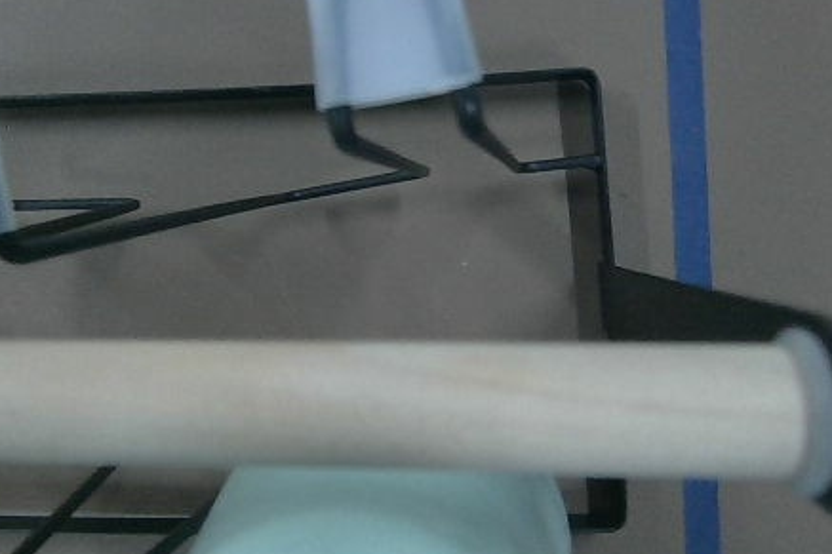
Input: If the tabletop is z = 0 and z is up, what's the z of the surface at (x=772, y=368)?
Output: 176mm.
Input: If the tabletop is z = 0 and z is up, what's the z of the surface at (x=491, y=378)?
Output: 177mm.
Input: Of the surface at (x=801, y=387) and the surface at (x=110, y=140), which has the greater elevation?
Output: The surface at (x=801, y=387).
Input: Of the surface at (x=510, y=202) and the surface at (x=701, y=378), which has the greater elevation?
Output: The surface at (x=701, y=378).
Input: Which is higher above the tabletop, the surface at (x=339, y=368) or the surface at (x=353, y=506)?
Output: The surface at (x=339, y=368).
